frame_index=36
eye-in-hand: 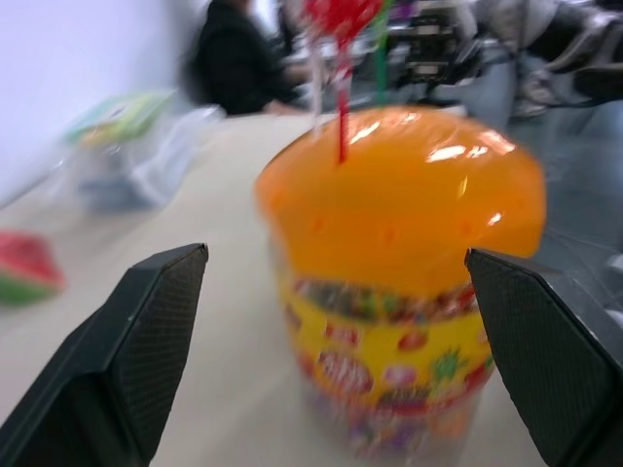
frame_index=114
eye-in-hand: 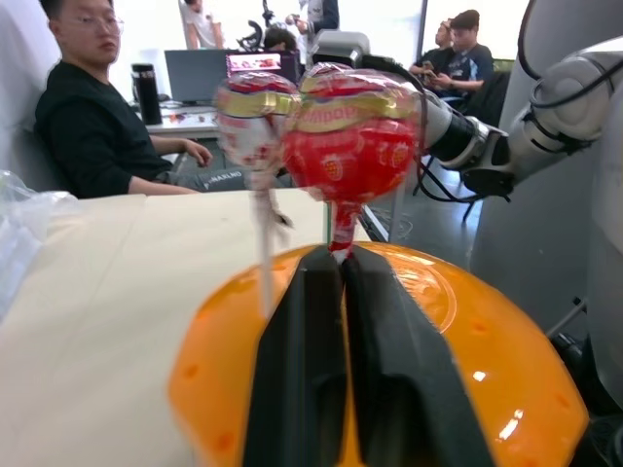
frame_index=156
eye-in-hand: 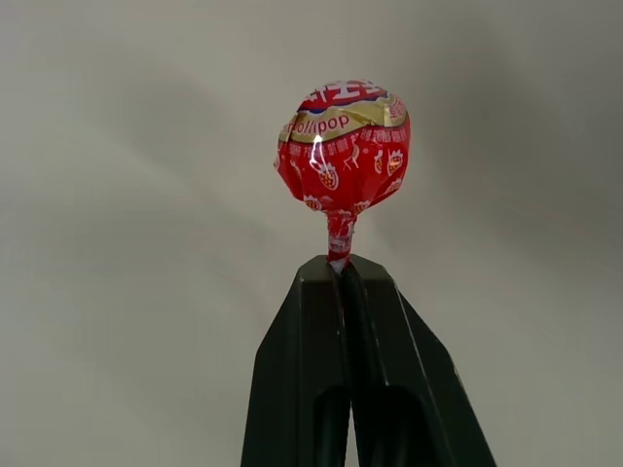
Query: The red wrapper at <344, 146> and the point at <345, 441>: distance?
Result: ~5.5 cm
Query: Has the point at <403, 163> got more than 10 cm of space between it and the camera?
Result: no
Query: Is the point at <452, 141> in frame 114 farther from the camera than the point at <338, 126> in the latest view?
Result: yes
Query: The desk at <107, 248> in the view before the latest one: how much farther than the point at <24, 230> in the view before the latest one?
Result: ~10.5 cm
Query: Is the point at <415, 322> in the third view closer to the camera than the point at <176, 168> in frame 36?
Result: yes
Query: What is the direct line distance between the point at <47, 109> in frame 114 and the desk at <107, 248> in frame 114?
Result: ~56.2 cm
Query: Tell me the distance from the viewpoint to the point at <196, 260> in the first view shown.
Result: ~9.4 cm
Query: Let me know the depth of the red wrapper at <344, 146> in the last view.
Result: ~7.9 cm
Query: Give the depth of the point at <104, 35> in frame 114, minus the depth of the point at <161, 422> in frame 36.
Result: 92.4 cm
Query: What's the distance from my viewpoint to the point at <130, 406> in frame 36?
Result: ~6.1 cm
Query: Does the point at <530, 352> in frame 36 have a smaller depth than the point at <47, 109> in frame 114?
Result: yes
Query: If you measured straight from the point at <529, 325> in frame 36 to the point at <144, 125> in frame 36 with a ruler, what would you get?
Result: ~57.6 cm
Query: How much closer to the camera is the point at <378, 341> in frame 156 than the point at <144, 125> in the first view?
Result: 48.2 cm
